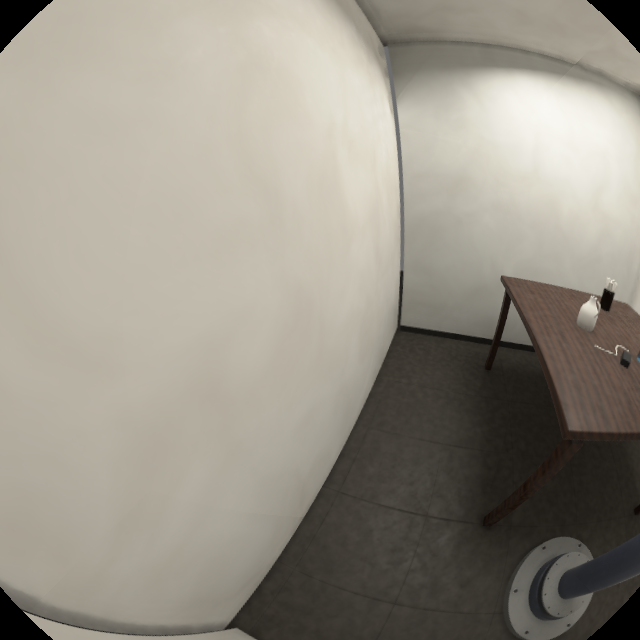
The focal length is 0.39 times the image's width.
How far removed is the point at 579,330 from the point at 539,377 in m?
0.98

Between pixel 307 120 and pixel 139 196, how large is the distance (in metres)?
0.51

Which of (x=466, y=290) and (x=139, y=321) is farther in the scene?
(x=466, y=290)

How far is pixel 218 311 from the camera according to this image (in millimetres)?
403

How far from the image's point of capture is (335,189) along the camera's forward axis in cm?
73.2

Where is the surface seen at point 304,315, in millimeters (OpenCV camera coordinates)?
(-42, -12, 676)

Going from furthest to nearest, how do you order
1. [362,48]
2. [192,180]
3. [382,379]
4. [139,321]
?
[382,379]
[362,48]
[192,180]
[139,321]

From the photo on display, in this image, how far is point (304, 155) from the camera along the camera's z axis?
1.788 ft

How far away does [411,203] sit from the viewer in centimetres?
171.1

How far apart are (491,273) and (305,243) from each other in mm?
1746

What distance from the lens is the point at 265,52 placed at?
318 mm

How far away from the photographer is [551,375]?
1.844 ft

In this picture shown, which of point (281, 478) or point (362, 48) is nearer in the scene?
point (281, 478)

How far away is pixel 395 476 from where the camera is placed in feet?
3.48

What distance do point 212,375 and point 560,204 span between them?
7.592 ft

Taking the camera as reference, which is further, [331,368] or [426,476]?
[426,476]

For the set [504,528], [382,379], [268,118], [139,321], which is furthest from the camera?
[382,379]

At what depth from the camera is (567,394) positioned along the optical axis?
47.5cm

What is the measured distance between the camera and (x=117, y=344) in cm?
24.4

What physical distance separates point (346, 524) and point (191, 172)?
131.6 cm

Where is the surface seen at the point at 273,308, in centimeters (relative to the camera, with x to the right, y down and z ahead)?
(-10.2, -2.5, 54.5)

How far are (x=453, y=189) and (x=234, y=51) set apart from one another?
176.2 centimetres

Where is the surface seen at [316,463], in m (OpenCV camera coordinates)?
(-0.015, 0.602, 0.936)
